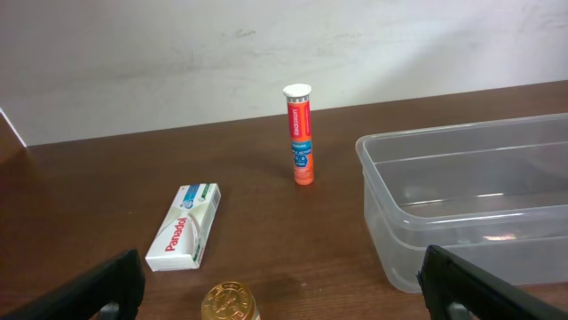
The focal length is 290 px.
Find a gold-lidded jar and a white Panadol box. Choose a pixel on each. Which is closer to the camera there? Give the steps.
Gold-lidded jar: pixel (229, 303), depth ≈ 21.0 cm
White Panadol box: pixel (176, 250), depth ≈ 29.5 cm
Comparison: 21.0 < 29.5
Closer to the camera: gold-lidded jar
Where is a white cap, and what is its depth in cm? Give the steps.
Position in the image: (296, 90)
Edge pixels: (283, 90), (310, 90)
Apparent size = 310 - 283 = 27 px
Actual size ≈ 3.1 cm
Depth = focal length * actual size / apparent size = 290 * 3.1 / 27 = 33.3 cm
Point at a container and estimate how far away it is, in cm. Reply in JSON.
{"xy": [466, 181], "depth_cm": 34.1}
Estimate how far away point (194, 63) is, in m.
0.560
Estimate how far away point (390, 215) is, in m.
0.219
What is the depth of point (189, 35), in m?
0.534
